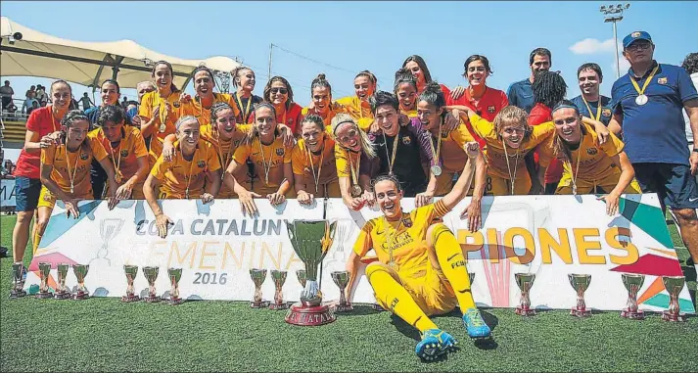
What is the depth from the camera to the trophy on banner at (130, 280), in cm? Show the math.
Opposite edges: (130, 265), (130, 302)
Real size across the line of sight ≈ 34.4 cm
Apparent size = 302 - 265 = 37 px
Focal length ≈ 460 px
Distance from the camera = focal length * real size / apparent size = 460 * 34.4 / 37 = 427.7 cm
